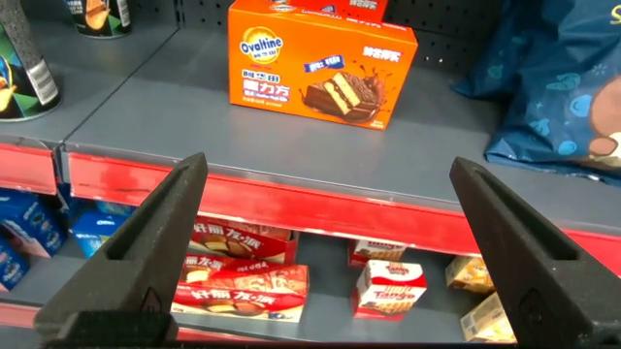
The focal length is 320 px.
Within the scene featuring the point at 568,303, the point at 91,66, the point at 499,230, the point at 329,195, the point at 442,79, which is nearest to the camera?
the point at 568,303

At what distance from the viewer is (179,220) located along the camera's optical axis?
0.095 metres

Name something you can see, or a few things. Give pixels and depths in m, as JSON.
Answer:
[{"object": "orange box", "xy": [320, 63], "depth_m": 0.338}]

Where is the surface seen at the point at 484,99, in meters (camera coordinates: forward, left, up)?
(0.470, -0.258, 0.111)

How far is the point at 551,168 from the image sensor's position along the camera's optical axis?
35.7 centimetres

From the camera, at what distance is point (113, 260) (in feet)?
0.248

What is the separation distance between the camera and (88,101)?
13.12 inches

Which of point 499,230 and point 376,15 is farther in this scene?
point 376,15

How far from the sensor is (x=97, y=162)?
0.914ft

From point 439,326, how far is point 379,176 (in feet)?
1.671

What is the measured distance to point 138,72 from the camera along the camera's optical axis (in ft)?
1.263

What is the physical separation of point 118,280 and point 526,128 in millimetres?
400

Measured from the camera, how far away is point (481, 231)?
0.341 ft

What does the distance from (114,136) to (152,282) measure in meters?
0.277

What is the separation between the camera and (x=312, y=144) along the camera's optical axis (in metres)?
0.343

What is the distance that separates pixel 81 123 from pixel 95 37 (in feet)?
0.610

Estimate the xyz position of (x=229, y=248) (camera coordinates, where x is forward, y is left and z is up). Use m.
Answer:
(0.657, 0.169, -0.155)

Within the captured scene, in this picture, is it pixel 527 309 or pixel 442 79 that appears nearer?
pixel 527 309
